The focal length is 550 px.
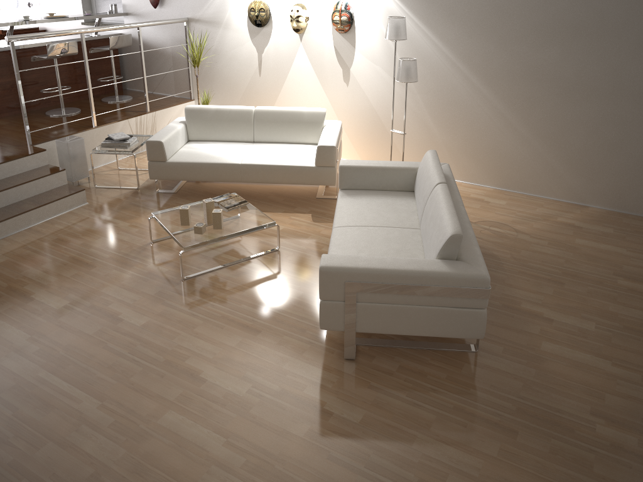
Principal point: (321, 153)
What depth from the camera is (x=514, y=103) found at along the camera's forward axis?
5.15 m

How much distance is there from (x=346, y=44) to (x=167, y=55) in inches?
106

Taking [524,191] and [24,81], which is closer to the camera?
[524,191]

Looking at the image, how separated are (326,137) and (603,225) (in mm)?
2524

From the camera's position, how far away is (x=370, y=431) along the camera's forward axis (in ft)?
8.54

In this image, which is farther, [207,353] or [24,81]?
[24,81]

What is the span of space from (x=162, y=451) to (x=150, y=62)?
582 cm

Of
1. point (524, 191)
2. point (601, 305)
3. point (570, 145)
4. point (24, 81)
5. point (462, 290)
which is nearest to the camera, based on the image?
point (462, 290)

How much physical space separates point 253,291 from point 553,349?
1.89 metres

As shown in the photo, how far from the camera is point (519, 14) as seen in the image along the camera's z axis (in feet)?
16.1

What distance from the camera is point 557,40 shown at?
4.81m

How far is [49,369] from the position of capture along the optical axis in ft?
9.86

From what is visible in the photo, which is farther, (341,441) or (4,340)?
(4,340)

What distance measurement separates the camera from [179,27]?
7.02 metres

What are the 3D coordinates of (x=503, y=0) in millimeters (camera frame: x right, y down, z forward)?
(1636, -1376, 4949)

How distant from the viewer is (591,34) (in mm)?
4665

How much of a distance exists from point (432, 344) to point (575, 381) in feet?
2.49

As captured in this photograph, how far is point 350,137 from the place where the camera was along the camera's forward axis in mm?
6165

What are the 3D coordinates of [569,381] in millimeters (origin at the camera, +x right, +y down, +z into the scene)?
(1317, 1210, 2915)

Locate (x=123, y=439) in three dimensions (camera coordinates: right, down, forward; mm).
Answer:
(-922, 1334, 2558)

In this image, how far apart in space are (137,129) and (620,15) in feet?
16.7

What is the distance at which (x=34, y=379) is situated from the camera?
2.93 metres

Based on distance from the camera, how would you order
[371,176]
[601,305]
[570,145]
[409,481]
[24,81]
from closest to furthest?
[409,481] → [601,305] → [371,176] → [570,145] → [24,81]
